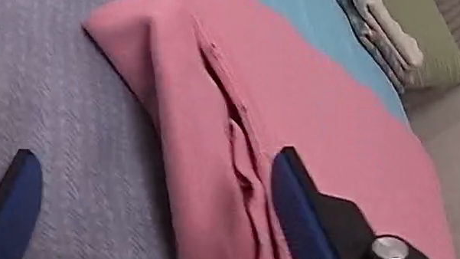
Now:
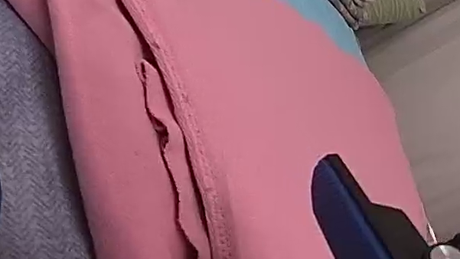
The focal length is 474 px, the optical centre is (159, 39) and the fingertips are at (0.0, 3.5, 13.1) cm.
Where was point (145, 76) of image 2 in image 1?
[232, 135]
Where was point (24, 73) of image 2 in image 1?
[122, 126]
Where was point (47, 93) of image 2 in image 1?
[142, 146]
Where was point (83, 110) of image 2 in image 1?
[182, 164]
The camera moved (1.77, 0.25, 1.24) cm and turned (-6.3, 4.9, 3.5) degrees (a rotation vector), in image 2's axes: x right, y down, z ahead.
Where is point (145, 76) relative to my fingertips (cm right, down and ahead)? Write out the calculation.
Same point in image 1: (232, 135)
Lens distortion: small
Without the rotation = (232, 135) rotated by (6.3, -4.9, -3.5) degrees = (194, 78)
Disparity in x = 194 − 145 = 49 px
Pixels from centre = 194 − 159 = 35 px
Depth = (focal length × move right − pixels from centre × move ahead) / disparity = (474 × 1.77 − 35 × 1.24) / 49 = (838.98 − 43.4) / 49 = 795.58 / 49 = 16.2 cm
Right of the camera = (x − centre x) × depth / focal length = (145 − 159) × 16.2 / 474 = -0.5 cm
Down from the camera = (y − centre y) × depth / focal length = (76 − 39) × 16.2 / 474 = 1.3 cm
Offset = (right, down, depth) − fingertips = (-0.5, 1.3, 16.2) − (0.0, 3.5, 13.1) = (-0.5, -2.2, 3.1) cm
Between the fingers? no
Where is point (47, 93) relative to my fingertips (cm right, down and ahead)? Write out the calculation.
Same point in image 1: (142, 146)
Lens distortion: small
Without the rotation = (142, 146) rotated by (6.3, -4.9, -3.5) degrees = (107, 95)
Disparity in x = 107 − 47 = 60 px
Pixels from centre = 107 − 159 = -52 px
Depth = (focal length × move right − pixels from centre × move ahead) / disparity = (474 × 1.77 − (-52) × 1.24) / 60 = (838.98 − (-64.48)) / 60 = 903.46 / 60 = 15.1 cm
Right of the camera ≈ -3.7 cm
Down from the camera ≈ 1.8 cm
Offset = (right, down, depth) − fingertips = (-3.7, 1.8, 15.1) − (0.0, 3.5, 13.1) = (-3.7, -1.7, 2.0) cm
Between the fingers? no
